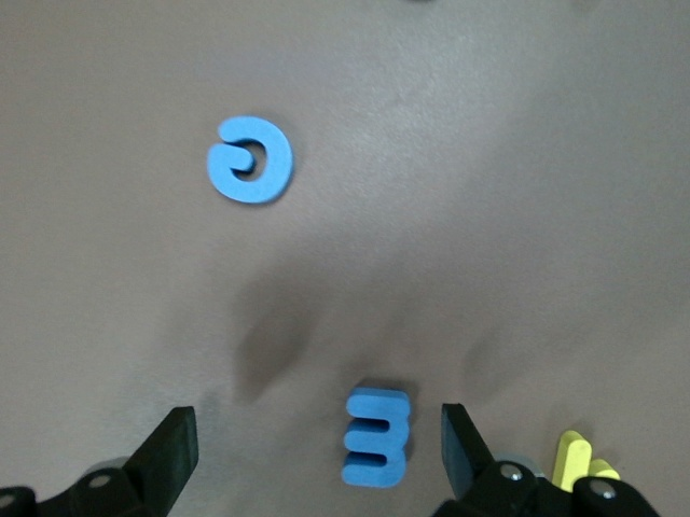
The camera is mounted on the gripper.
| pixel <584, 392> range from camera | 16.0 centimeters |
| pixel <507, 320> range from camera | 15.9 centimeters |
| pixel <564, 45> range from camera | 15.1 centimeters |
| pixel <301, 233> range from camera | 16.1 centimeters |
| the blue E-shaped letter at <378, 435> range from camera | 15.7 centimeters |
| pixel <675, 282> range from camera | 15.5 centimeters |
